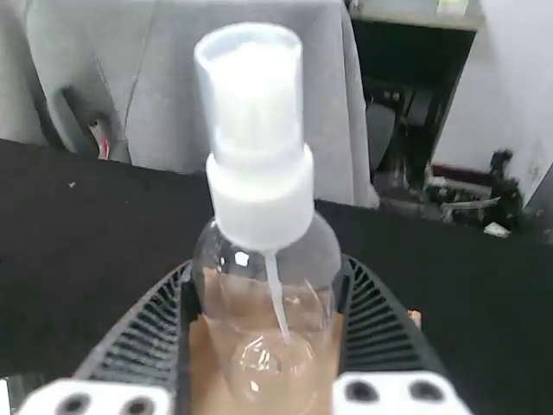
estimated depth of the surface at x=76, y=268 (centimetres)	34.3
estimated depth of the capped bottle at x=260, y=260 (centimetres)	10.0
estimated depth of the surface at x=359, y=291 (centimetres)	10.8
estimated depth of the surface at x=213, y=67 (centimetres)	7.1
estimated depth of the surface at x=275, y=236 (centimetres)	9.3
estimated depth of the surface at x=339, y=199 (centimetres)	48.6
